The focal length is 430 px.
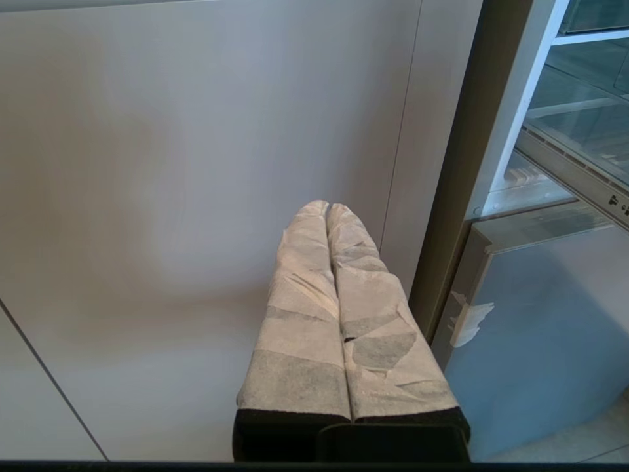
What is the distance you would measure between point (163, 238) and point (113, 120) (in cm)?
13.9

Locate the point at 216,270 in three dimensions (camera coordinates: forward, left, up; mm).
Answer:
(505, 119, -41)

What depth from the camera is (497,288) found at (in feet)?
1.915

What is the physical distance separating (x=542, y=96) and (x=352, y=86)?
283 mm

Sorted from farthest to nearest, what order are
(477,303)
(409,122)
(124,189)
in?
(477,303) → (409,122) → (124,189)

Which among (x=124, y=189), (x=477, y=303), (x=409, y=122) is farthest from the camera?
(x=477, y=303)

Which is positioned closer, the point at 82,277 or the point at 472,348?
the point at 82,277

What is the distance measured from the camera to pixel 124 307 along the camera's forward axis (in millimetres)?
494

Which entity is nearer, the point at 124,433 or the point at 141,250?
the point at 141,250

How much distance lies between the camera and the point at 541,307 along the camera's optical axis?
0.661 meters

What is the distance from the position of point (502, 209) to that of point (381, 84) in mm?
271

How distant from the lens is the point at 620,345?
87.5 cm

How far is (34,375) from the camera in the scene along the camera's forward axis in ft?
1.694

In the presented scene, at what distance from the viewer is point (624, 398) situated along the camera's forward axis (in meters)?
1.278

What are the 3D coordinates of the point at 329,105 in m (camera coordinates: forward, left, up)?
(0.421, -0.014, 0.128)

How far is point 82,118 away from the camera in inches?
13.63

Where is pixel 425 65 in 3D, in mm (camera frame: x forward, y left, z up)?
(431, -109, 169)

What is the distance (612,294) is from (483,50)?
487 mm

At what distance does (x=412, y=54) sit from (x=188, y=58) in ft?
0.696

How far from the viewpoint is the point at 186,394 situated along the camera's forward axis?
0.651m

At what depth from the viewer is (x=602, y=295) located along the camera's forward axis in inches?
27.71

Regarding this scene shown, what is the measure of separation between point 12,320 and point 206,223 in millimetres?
246

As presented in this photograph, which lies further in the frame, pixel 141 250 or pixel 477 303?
pixel 477 303
